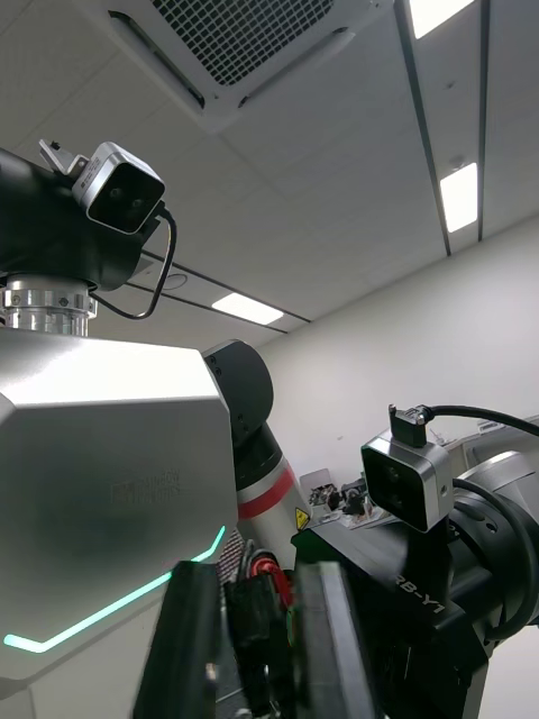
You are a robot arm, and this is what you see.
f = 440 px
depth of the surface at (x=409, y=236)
4.25m.
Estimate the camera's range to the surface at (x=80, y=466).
0.21m.
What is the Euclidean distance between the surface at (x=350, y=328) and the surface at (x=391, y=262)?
1.11m.
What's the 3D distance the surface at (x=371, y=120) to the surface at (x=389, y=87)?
0.23m.
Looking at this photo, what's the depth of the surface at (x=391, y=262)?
4.73m.
